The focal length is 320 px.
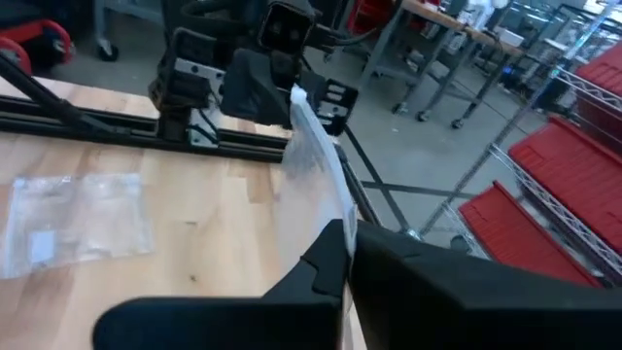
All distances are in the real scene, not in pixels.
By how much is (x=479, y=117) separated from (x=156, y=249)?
4.600 meters

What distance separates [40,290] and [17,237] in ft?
0.274

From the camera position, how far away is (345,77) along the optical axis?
11.613 ft

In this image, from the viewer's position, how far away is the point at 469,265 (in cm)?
6.0

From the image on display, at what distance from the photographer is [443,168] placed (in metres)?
2.698

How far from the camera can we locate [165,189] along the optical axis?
512 millimetres

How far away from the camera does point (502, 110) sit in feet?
15.127

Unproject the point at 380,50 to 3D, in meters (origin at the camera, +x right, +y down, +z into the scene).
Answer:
(0.627, -1.188, 2.922)

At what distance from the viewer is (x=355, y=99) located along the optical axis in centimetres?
33.8

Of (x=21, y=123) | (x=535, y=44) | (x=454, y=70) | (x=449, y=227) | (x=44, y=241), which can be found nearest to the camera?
(x=44, y=241)

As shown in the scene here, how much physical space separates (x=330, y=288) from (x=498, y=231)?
1437mm

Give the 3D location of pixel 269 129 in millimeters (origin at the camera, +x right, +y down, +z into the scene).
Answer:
(-102, -113, 744)

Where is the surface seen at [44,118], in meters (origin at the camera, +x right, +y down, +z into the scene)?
(-0.446, -0.099, 0.517)

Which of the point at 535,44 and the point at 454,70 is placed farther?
the point at 535,44

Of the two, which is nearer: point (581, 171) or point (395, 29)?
point (581, 171)

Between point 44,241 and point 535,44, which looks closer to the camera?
point 44,241

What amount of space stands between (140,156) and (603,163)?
1.323 metres

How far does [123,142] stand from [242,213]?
0.811 ft

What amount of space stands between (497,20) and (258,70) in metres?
3.489

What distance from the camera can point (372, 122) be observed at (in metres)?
2.929

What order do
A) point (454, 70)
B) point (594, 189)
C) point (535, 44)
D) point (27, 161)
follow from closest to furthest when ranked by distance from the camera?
point (27, 161), point (594, 189), point (454, 70), point (535, 44)

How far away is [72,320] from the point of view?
331 millimetres

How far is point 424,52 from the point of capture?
3.192 m
